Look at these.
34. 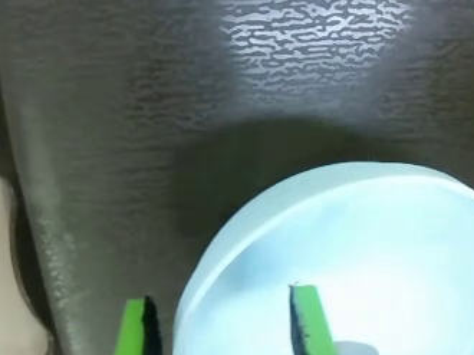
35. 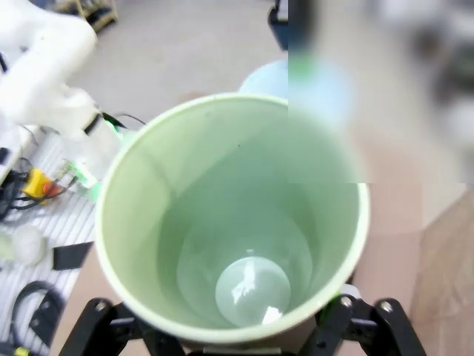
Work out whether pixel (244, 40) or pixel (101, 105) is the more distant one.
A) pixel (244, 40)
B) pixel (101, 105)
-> A)
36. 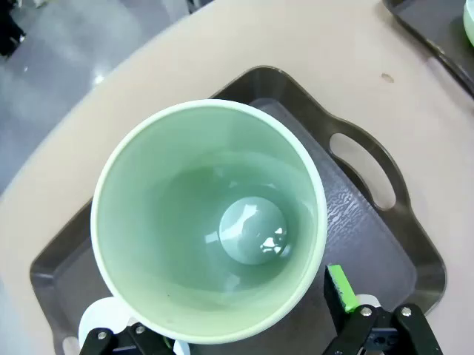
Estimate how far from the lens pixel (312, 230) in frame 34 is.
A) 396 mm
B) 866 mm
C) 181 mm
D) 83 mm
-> C)
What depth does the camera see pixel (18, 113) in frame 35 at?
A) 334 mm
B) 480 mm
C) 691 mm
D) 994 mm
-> A)
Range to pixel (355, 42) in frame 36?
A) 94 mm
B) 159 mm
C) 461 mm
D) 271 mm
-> D)
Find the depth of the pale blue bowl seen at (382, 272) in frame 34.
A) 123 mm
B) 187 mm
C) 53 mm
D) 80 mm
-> B)
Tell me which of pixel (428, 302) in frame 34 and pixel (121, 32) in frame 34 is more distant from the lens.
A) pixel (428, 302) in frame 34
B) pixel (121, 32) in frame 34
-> A)
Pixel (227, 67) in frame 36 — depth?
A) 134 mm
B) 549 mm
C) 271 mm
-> C)
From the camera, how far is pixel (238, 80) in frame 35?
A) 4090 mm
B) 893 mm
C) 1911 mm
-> C)
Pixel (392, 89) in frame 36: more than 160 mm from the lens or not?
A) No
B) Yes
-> B)
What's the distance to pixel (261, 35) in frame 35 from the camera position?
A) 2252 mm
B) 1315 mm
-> A)
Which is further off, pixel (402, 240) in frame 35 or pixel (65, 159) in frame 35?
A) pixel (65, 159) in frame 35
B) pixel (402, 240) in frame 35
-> A)
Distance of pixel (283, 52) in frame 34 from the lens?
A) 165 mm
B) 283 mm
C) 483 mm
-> A)
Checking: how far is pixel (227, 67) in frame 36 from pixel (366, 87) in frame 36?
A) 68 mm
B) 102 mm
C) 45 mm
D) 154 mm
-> D)
